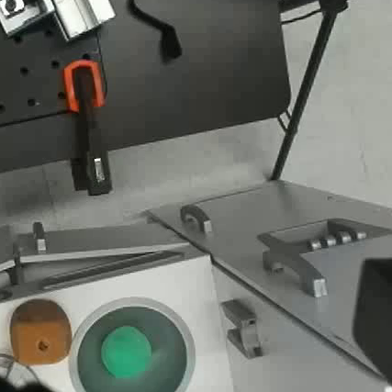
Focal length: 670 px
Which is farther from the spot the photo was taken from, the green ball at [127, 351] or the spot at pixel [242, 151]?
Between the green ball at [127, 351] and the spot at pixel [242, 151], the more distant from the lens is the spot at pixel [242, 151].
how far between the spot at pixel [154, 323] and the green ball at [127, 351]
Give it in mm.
The actual distance between the spot at pixel [154, 323] and the green ball at [127, 351] is close to 50 mm.
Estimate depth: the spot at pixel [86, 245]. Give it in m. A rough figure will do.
The spot at pixel [86, 245] is at a depth of 1.00 m.
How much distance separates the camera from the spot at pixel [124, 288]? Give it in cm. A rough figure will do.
The spot at pixel [124, 288] appears at a camera distance of 84 cm.
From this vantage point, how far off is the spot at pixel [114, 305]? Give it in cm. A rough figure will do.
Along the camera's viewing axis, the spot at pixel [114, 305] is 84 cm out.
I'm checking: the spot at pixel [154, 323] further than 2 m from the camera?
Nope
